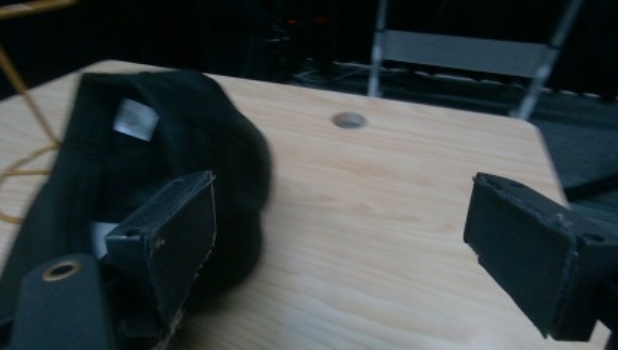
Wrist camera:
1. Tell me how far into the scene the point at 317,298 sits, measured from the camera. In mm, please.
244
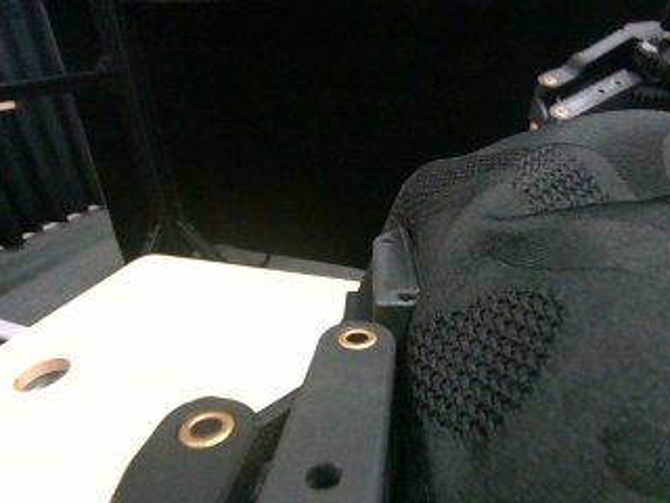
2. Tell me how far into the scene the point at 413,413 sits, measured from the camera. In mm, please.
70
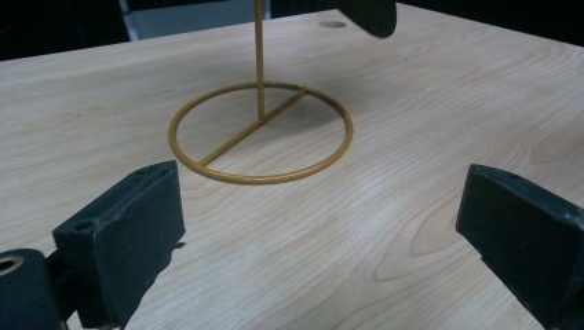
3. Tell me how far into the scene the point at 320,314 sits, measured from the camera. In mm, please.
141
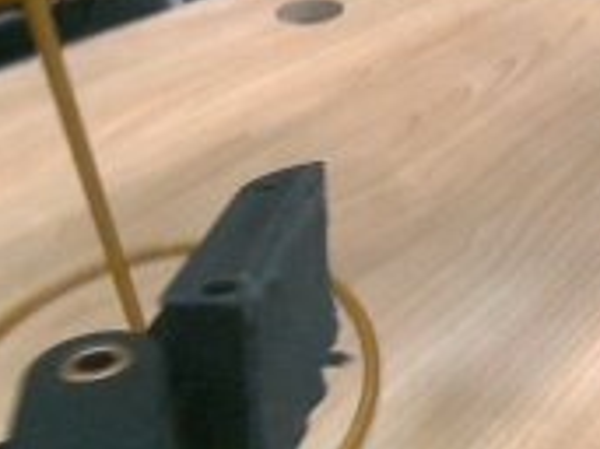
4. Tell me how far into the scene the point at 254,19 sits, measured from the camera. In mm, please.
567
